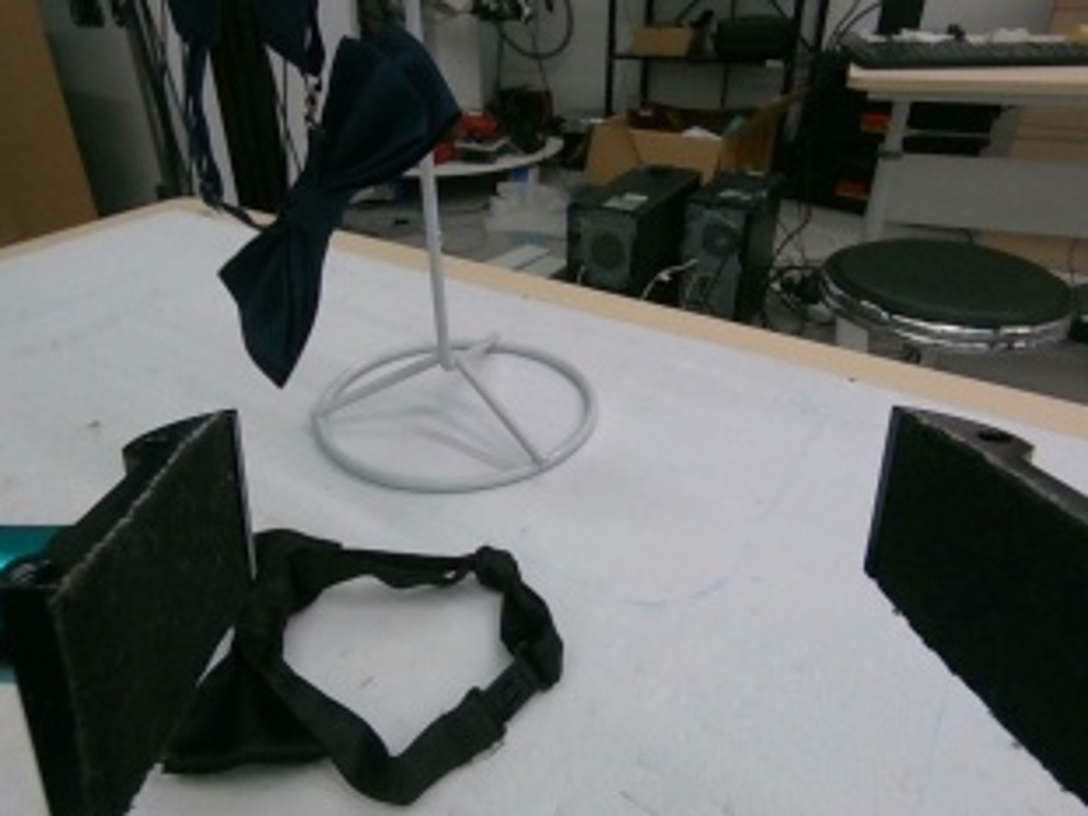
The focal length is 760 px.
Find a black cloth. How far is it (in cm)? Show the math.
Location: (390, 113)
Edges: (241, 323), (421, 47)
Size in the image = √((421 − 241)² + (323 − 47)²) = 330 px
True size ≈ 10.4 cm
Depth = focal length × true size / size in the image = 760 × 10.4 / 330 = 24.0 cm
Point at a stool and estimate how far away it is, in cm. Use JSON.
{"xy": [956, 295], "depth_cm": 102.2}
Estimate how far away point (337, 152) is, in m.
0.23
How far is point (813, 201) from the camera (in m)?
2.71
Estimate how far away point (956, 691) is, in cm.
22.6
